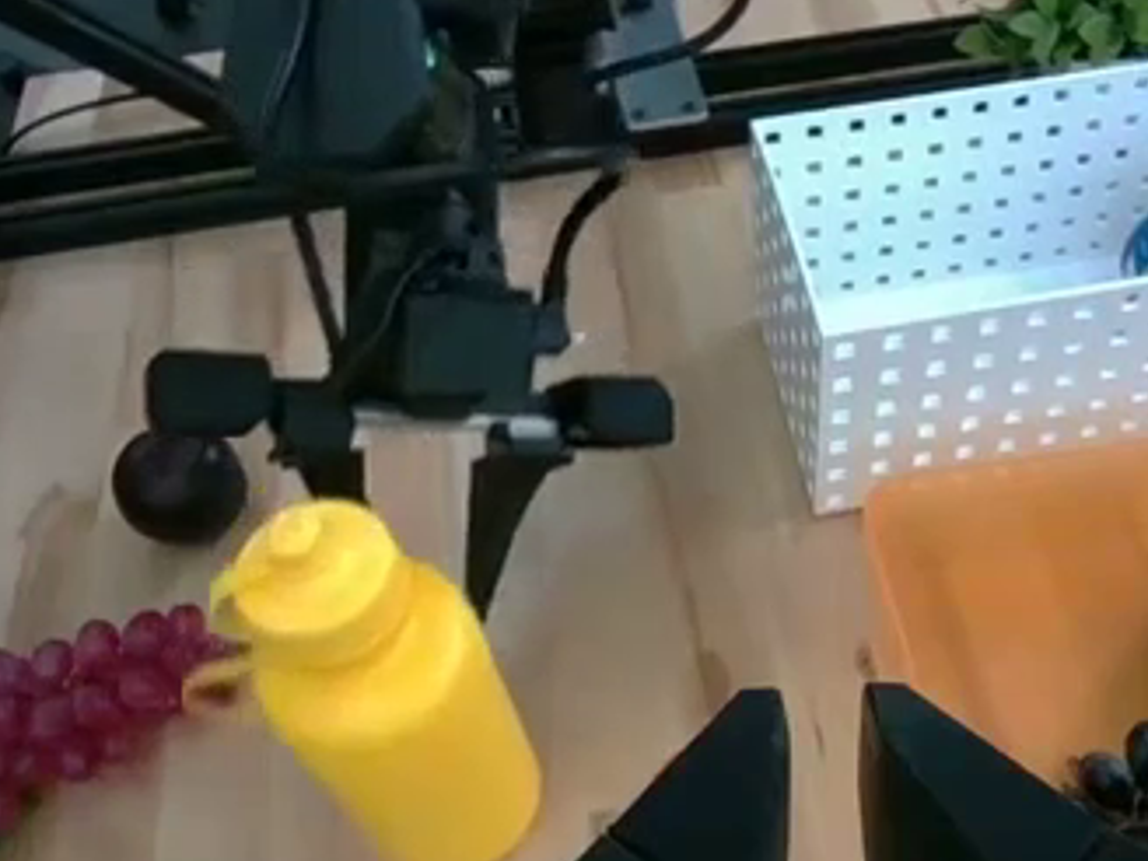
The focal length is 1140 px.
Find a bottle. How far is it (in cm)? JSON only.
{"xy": [379, 691], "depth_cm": 34.3}
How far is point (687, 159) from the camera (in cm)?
70.0
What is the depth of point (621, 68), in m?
0.676
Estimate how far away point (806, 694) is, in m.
0.492
